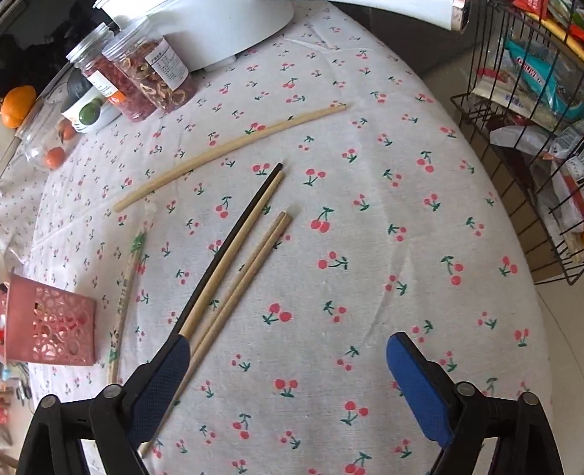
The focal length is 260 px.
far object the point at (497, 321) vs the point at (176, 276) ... The point at (176, 276).
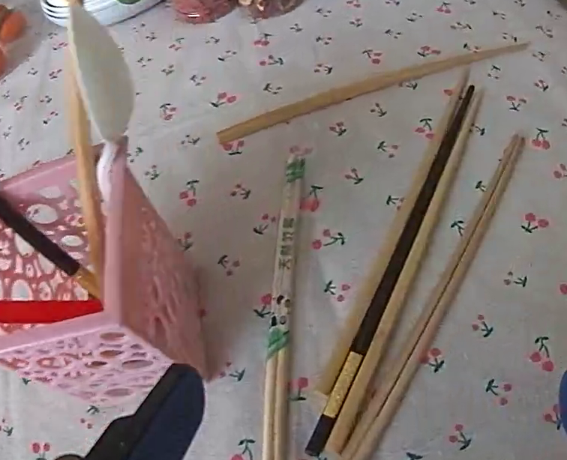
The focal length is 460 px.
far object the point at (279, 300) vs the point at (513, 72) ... The point at (513, 72).
